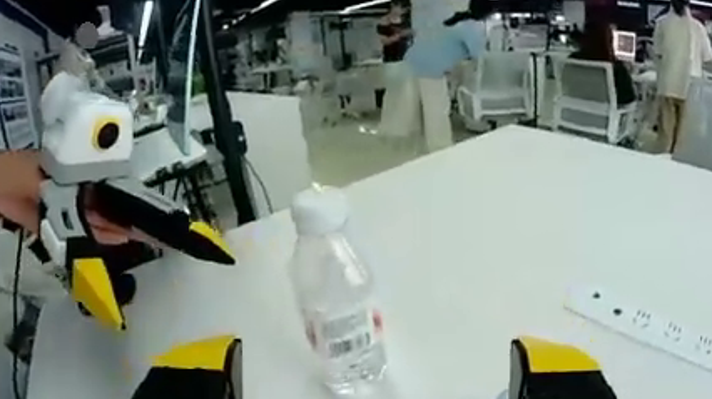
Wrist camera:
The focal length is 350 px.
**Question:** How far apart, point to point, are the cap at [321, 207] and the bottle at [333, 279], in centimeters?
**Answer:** 4 centimeters

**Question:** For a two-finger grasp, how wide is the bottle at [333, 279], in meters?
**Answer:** 0.05 meters

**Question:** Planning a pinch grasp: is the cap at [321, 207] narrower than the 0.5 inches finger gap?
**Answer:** No

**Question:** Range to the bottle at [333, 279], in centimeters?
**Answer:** 20 centimeters

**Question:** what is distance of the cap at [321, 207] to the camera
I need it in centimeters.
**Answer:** 20 centimeters

